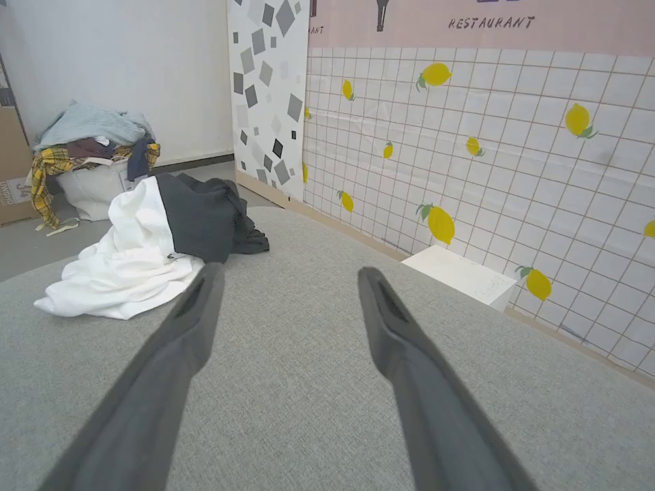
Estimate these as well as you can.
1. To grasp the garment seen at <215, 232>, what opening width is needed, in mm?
94 mm
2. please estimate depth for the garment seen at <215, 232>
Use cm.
39.6 cm
